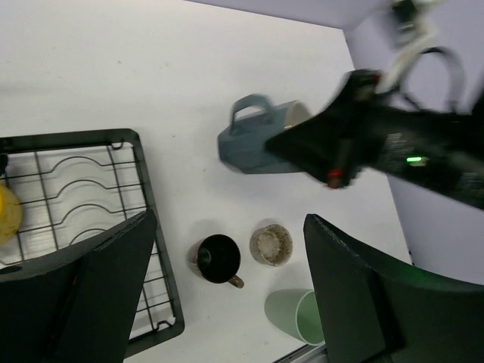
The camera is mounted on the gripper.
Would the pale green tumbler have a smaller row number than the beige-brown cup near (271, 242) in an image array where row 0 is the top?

no

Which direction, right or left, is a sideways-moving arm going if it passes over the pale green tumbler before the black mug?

left

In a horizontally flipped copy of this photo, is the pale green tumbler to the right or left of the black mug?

left

